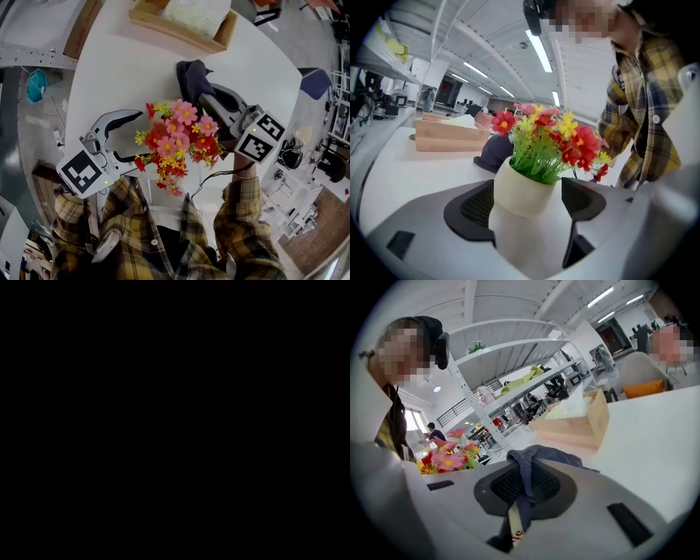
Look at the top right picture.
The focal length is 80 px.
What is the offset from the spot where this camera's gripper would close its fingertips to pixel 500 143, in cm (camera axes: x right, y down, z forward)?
(-7.6, -4.4, 9.5)

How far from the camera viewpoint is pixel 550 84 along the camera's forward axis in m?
2.865

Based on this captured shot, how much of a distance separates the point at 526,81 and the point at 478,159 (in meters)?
4.084

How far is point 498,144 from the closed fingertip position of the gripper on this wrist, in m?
0.131

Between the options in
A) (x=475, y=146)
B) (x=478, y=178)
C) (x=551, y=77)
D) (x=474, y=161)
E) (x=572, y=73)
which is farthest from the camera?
(x=551, y=77)

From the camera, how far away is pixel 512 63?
2.340m

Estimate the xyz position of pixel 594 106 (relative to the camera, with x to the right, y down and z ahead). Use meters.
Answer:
(2.864, -1.422, 2.777)

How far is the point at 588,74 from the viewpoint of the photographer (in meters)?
1.552

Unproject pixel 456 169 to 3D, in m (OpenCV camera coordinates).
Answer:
(-0.163, 0.067, 0.151)

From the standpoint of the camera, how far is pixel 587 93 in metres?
2.302

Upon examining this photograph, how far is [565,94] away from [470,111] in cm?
331.6

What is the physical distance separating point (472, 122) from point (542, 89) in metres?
4.041

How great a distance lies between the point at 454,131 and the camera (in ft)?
0.612

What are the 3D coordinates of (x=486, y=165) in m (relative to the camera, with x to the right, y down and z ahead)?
(-0.109, 0.068, 0.204)

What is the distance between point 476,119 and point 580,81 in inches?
131.61

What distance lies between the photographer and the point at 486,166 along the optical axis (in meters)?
0.204

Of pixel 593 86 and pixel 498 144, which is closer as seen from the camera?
pixel 498 144

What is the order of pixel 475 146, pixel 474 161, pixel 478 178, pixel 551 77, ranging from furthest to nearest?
1. pixel 551 77
2. pixel 475 146
3. pixel 474 161
4. pixel 478 178

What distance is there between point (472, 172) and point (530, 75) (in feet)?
12.220

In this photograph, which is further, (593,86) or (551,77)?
(551,77)

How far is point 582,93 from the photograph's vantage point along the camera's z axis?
2468 millimetres

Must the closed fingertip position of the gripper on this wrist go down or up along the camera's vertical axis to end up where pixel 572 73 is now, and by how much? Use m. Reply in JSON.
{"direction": "up", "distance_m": 1.990}

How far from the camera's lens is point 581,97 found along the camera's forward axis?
2.709 meters

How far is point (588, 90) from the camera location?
2161mm

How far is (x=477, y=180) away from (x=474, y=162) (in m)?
0.065

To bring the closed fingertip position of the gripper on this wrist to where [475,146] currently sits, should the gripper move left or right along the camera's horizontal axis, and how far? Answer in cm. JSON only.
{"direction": "left", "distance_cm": 18.5}
